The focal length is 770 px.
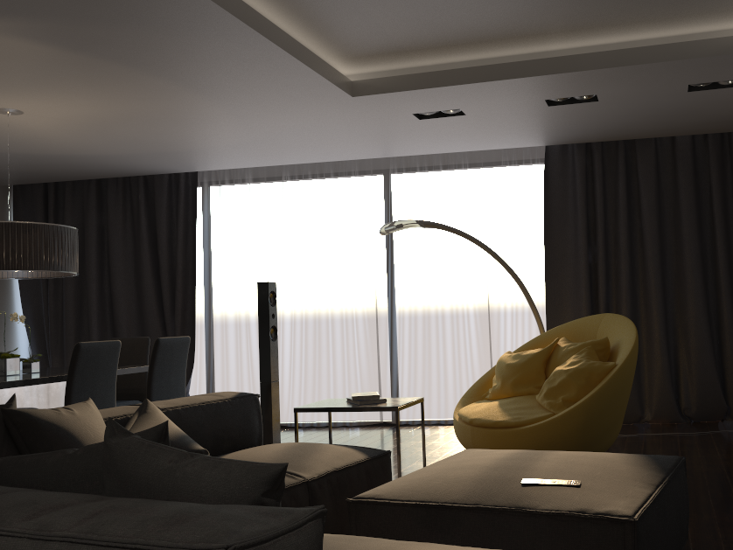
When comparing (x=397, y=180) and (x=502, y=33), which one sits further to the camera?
(x=397, y=180)

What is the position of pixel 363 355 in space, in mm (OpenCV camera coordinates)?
(-23, 779, 7530)

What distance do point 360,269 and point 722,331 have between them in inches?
135

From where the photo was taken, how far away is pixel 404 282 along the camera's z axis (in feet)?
24.4

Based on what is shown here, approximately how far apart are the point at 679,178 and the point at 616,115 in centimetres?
118

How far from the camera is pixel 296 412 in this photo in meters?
4.27

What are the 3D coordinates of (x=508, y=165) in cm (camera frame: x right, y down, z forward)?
(135, -105, 725)

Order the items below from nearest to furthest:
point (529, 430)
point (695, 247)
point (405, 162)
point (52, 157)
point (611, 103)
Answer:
point (529, 430) → point (611, 103) → point (695, 247) → point (52, 157) → point (405, 162)

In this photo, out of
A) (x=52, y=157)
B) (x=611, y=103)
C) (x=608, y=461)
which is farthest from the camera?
(x=52, y=157)

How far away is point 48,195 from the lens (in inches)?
327

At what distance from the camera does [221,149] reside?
21.9ft

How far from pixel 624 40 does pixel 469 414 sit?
257cm

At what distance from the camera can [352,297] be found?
761 cm

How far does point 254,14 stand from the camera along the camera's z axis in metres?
3.99

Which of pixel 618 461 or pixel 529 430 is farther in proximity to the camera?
pixel 529 430

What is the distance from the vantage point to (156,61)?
176 inches

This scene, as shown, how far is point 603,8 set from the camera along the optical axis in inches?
162

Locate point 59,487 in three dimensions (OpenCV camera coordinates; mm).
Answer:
(-707, 495, 1908)

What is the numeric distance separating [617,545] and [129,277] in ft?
21.8

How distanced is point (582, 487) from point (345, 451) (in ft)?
4.46

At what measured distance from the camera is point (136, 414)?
345 centimetres

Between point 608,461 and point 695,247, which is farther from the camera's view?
point 695,247

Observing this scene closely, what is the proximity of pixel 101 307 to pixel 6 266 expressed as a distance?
10.2ft
